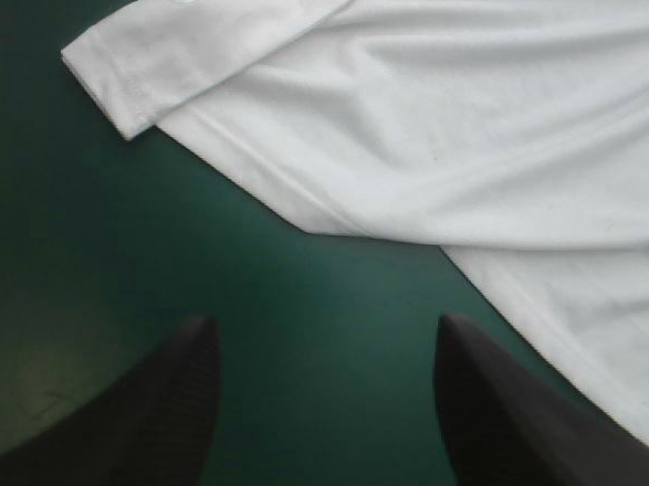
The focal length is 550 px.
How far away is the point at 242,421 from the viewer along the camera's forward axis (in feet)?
1.021

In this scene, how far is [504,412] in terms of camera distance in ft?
0.269

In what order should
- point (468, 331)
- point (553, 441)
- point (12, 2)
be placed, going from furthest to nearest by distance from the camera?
point (12, 2)
point (468, 331)
point (553, 441)

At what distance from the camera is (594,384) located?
13.15 inches

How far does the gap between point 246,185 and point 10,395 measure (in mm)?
166

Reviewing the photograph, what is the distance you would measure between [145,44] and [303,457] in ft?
0.810

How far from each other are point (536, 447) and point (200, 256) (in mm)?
256

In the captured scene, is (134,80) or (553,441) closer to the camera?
(553,441)

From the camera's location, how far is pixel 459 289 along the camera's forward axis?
32.5 centimetres

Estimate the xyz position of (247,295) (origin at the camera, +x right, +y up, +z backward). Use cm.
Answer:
(-4.4, -3.0, -31.1)

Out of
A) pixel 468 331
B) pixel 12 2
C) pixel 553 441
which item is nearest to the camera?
pixel 553 441

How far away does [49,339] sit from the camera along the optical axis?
0.299 m

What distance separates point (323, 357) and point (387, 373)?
0.038 meters

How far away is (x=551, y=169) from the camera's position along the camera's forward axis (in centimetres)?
33.2

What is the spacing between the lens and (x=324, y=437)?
1.036 feet

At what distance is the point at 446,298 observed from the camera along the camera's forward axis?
12.77 inches

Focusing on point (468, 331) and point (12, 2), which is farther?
point (12, 2)

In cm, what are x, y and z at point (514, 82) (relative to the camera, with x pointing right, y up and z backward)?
(11.6, 9.8, -33.0)

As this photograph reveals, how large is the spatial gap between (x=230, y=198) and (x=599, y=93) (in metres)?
0.235

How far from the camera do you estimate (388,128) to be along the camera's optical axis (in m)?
0.321

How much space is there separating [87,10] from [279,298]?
19.4 cm

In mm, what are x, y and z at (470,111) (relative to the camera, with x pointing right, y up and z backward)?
(88, 80, -327)

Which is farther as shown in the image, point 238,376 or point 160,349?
point 238,376
